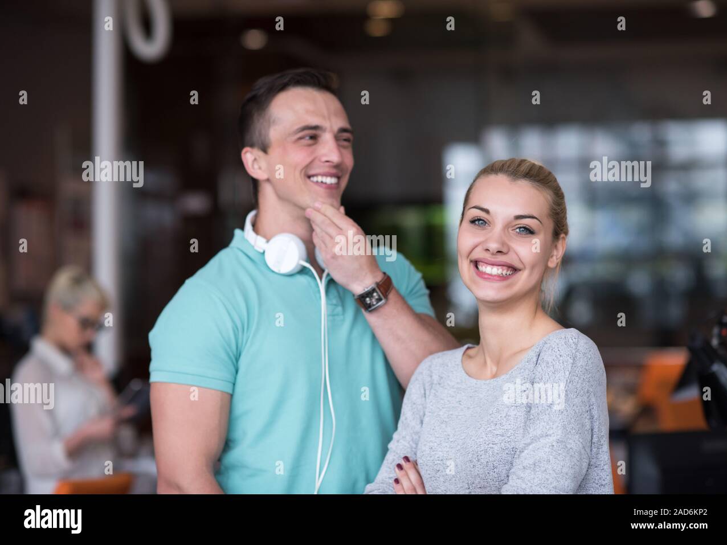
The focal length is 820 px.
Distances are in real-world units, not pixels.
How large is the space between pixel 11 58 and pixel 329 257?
16.3ft

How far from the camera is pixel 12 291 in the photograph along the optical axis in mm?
5741

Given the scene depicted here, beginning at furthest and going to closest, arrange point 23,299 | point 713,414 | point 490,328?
point 23,299 → point 713,414 → point 490,328

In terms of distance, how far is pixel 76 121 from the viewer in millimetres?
6049

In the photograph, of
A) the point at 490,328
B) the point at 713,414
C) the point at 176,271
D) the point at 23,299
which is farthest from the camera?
the point at 23,299

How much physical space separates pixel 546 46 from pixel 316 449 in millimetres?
6169

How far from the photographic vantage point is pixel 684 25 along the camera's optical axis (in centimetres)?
676

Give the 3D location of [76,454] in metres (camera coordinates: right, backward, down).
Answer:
(-1.05, -3.01, 0.66)

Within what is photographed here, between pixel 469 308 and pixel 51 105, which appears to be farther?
pixel 51 105

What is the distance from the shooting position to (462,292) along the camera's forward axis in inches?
84.5

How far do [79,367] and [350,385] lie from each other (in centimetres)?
235

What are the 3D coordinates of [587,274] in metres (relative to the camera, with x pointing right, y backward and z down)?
(1.84, -6.76, 0.01)

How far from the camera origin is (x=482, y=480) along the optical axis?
1.28 metres

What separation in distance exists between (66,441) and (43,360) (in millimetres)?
370

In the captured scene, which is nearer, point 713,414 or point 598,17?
point 713,414

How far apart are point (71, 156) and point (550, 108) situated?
3.86 m

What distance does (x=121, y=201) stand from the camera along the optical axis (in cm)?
627

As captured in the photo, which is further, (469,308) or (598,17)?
(598,17)

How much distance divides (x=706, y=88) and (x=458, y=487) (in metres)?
6.30

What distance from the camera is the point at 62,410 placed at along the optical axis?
10.3 feet

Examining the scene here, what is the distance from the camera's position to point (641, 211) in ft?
22.6

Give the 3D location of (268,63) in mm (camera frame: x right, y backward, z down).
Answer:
(-640, -5533, -1403)

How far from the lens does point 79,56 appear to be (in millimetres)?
5924
